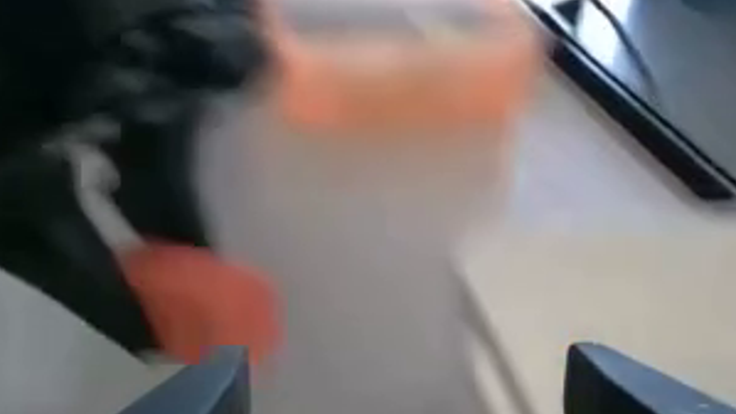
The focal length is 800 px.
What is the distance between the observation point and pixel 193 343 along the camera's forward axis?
0.244 m

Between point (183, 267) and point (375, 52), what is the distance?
29.4 centimetres

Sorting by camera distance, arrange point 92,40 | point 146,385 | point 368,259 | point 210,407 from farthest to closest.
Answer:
point 368,259, point 146,385, point 92,40, point 210,407

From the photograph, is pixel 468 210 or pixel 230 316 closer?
pixel 230 316

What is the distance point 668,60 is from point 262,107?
2531mm

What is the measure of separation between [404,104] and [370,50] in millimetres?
49

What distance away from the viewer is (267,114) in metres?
0.557

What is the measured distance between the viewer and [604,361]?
0.328ft

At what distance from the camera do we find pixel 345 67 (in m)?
0.513

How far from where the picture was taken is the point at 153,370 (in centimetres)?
35.1

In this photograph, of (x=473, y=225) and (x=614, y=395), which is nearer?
(x=614, y=395)

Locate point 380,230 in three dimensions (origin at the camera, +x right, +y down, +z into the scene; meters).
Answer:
(0.007, 0.014, 0.458)

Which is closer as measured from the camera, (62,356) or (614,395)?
(614,395)

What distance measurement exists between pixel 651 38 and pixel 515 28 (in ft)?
8.467

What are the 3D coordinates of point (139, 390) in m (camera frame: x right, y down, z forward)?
(-0.099, 0.079, 0.341)

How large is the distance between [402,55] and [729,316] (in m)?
0.254

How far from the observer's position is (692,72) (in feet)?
8.992

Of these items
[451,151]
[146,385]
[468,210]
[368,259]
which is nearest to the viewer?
[146,385]

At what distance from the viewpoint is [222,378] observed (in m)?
0.092

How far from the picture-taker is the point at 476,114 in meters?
0.561

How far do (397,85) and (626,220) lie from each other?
0.552ft

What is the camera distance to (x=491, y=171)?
528 millimetres

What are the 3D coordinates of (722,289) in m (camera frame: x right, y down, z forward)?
(0.159, 0.037, 0.362)
